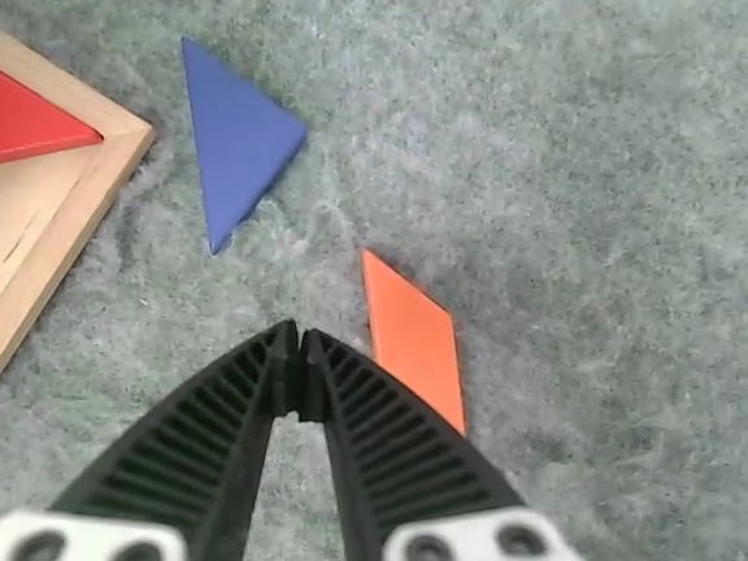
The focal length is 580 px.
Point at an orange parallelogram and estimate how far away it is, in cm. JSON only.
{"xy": [413, 342], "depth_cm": 18.4}
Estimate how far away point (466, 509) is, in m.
0.082
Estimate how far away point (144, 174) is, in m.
0.183
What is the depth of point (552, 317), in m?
0.195
